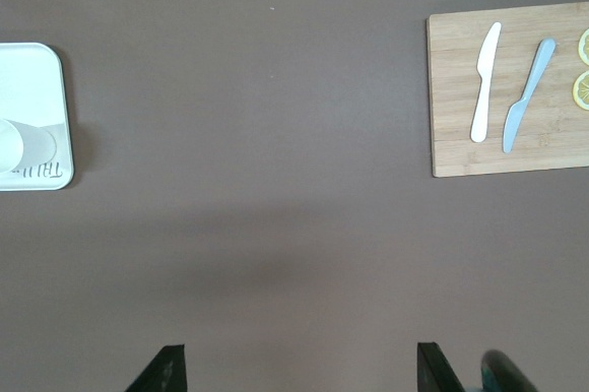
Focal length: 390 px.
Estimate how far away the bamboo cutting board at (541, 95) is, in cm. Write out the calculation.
Real span ≈ 23.7 cm
Edge pixels: (535, 6), (547, 167)
Span in the image = sqrt((547 - 535)^2 + (167 - 6)^2) = 161 px
Depth = focal length * real span / span in the image = 390 * 23.7 / 161 = 57.4 cm
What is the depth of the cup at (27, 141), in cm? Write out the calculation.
Real span ≈ 6.2 cm
Edge pixels: (27, 125), (27, 167)
Span in the image = 167 - 125 = 42 px
Depth = focal length * real span / span in the image = 390 * 6.2 / 42 = 57.6 cm
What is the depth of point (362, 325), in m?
0.653
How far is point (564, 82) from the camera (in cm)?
58.2
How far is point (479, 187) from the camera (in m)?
0.616
